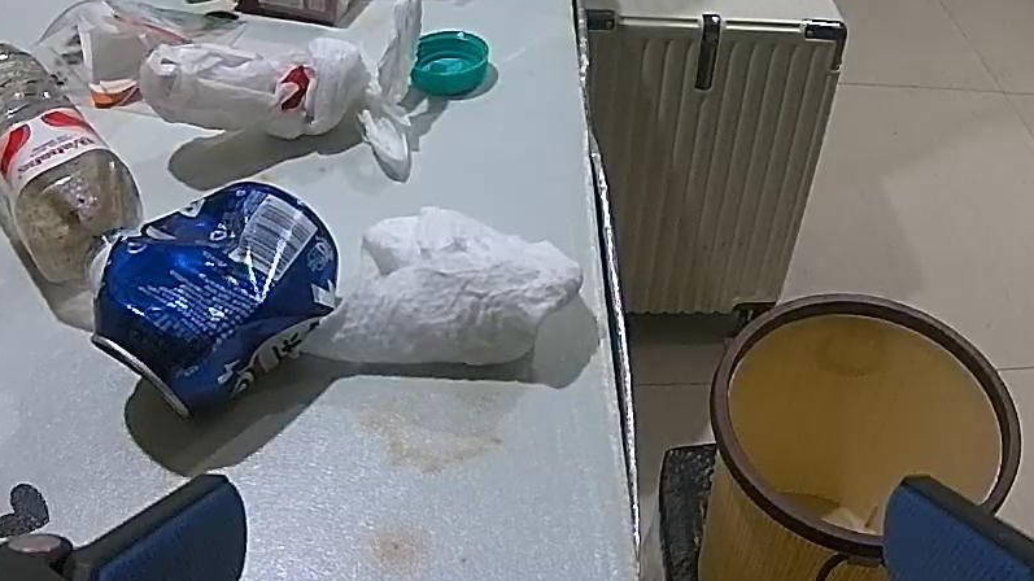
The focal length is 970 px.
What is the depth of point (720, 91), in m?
1.128
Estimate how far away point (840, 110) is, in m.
1.891
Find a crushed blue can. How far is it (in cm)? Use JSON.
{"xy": [218, 287], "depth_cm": 37.1}
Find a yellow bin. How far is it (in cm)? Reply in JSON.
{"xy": [854, 468], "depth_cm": 89.6}
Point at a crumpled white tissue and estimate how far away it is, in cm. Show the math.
Position in the image: (471, 287)
Endpoints: (349, 287), (580, 287)
Span in pixels = 580 - 349 = 231 px
True span ≈ 9.8 cm
Distance = focal length × true span / span in pixels = 970 × 9.8 / 231 = 41.2 cm
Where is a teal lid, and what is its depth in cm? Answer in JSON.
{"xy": [454, 62], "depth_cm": 58.0}
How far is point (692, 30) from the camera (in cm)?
106.7
